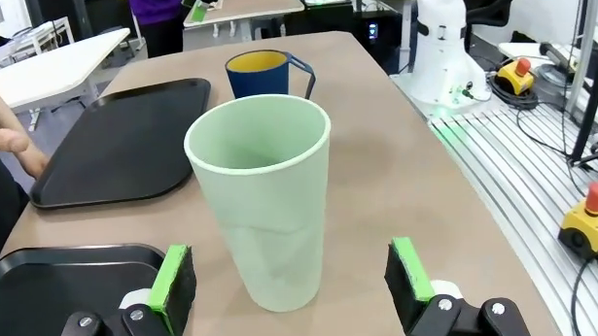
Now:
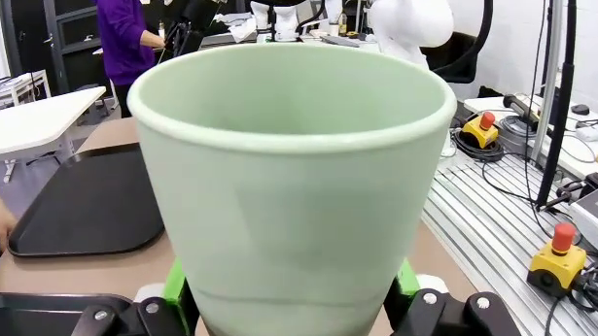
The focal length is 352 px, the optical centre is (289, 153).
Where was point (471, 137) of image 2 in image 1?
[506, 82]
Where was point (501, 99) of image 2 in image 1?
[537, 46]
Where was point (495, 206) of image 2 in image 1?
[529, 156]
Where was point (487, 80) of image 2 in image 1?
[521, 25]
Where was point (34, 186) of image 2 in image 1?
[60, 133]
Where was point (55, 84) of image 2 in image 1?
[78, 29]
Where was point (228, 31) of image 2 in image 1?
out of view
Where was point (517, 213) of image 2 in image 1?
[551, 166]
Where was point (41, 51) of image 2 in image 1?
[62, 0]
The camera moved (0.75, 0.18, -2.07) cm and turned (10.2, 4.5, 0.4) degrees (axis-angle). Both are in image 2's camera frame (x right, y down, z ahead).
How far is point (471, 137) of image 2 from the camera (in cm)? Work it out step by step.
Same point in image 1: (506, 82)
Lens distortion: too large to triangulate
Depth ≈ 89.6 cm
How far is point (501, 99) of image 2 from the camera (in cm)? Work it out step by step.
Same point in image 1: (537, 46)
Lens distortion: too large to triangulate
Depth ≈ 113.8 cm
